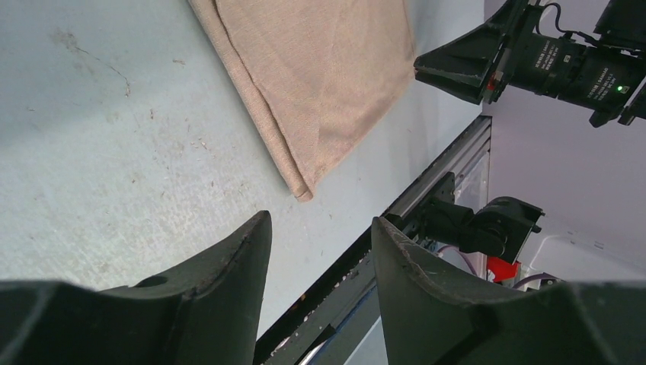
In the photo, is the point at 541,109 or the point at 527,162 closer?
the point at 541,109

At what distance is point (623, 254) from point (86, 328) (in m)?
0.507

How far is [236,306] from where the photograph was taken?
0.088m

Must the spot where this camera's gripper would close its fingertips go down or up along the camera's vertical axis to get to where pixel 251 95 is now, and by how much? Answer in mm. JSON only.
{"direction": "up", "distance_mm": 83}

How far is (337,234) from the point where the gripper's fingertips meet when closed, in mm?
220

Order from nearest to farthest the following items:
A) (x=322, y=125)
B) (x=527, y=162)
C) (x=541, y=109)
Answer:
(x=322, y=125) → (x=541, y=109) → (x=527, y=162)

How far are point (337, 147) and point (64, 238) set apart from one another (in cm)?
22.6

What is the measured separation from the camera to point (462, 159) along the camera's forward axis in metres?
0.608

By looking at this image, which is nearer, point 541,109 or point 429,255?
point 429,255

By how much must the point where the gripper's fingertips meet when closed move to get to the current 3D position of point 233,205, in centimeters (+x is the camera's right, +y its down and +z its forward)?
(-7.0, -0.1, 10.6)

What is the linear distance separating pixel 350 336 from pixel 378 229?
34.1 centimetres

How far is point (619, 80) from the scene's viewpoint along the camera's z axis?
315mm

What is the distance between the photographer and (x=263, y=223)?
5.22 inches

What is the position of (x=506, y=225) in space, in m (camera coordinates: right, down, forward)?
(0.231, 0.053, 0.412)

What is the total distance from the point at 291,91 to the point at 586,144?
61.5cm

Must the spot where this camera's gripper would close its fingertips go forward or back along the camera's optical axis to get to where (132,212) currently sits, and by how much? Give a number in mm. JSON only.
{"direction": "forward", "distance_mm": 51}

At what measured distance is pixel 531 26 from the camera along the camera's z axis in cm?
33.1

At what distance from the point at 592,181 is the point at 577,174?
0.087 feet

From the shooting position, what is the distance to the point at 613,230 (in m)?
0.647

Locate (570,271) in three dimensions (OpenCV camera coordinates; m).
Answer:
(0.291, 0.104, 0.383)

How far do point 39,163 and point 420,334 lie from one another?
194mm

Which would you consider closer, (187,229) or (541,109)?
(187,229)

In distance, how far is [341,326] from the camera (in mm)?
402

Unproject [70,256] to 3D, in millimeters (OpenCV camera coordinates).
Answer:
(-142, 41, 181)

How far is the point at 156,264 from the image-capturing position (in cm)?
21.8

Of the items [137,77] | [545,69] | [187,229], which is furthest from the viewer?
[545,69]

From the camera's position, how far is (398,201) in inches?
18.49
